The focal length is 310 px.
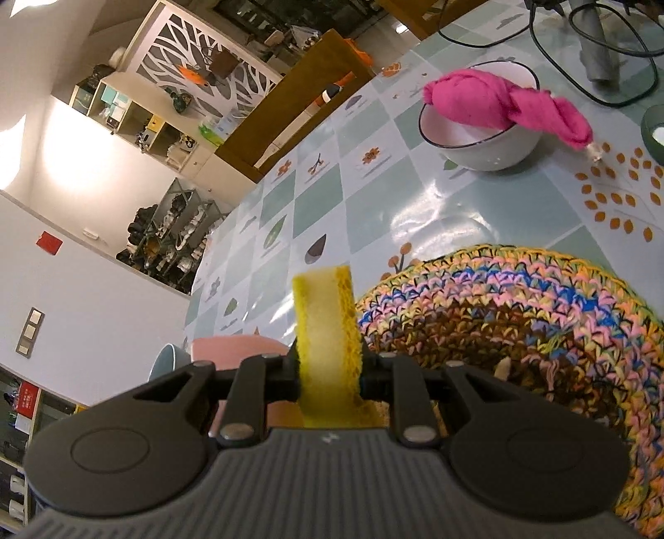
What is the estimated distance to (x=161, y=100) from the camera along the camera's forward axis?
206.1cm

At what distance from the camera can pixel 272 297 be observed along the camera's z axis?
40.9cm

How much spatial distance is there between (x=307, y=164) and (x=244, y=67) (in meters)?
2.214

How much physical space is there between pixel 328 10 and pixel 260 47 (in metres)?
1.357

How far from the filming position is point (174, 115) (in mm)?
2132

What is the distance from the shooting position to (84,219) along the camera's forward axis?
104.45 inches

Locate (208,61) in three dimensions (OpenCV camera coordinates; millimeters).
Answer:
(-958, -1698, 1971)

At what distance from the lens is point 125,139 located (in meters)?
2.111

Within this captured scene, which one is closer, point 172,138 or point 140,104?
point 140,104

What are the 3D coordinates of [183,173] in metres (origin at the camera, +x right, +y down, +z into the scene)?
(-1.266, -0.853, 2.439)

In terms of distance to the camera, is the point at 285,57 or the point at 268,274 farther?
the point at 285,57

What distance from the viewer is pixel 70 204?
245.8 centimetres

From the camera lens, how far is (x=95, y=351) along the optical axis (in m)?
1.211

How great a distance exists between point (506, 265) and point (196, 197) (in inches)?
111.35

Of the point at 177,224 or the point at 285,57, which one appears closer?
the point at 177,224

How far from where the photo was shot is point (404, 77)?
0.427 meters

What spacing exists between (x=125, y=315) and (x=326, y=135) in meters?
1.504
